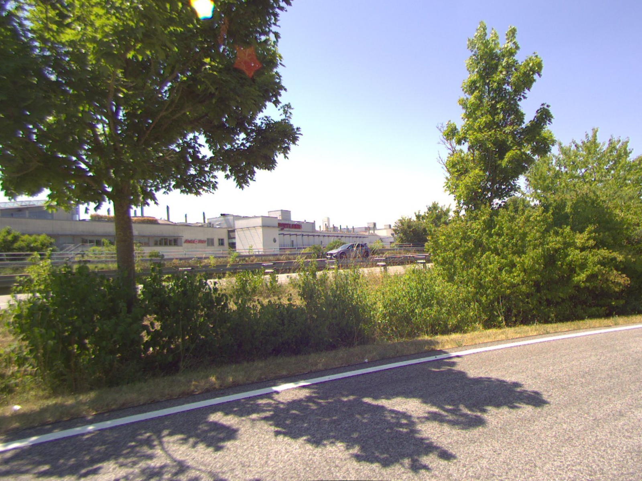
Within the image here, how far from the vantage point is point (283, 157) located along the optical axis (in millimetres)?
6200

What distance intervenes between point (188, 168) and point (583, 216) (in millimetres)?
11549

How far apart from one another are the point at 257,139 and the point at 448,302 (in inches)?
215

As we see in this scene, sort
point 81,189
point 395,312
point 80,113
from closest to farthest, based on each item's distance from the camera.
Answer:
point 80,113, point 81,189, point 395,312

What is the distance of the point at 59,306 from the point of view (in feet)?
16.5

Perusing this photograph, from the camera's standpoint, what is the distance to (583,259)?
31.8 ft

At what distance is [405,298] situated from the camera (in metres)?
8.65

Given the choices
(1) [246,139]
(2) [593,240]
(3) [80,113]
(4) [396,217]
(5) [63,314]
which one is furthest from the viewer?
(4) [396,217]

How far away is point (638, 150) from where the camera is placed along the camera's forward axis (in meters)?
16.0

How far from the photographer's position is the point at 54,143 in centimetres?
521

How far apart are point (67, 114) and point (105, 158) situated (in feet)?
2.15

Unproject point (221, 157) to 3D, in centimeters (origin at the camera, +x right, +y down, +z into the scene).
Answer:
(-155, -125, 636)

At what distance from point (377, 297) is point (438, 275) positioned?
2410 millimetres

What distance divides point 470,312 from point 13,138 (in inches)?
346

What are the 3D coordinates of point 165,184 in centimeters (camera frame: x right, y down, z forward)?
(-249, -86, 657)

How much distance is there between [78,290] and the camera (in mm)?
5059

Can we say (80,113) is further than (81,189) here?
No

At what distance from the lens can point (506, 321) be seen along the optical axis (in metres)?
9.32

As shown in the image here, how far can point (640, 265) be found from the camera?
11486mm

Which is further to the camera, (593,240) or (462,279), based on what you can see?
(593,240)

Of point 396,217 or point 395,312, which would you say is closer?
point 395,312

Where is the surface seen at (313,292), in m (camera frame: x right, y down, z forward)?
(-0.13, 1.00, 8.02)

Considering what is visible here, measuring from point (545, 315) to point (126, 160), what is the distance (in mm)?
9775
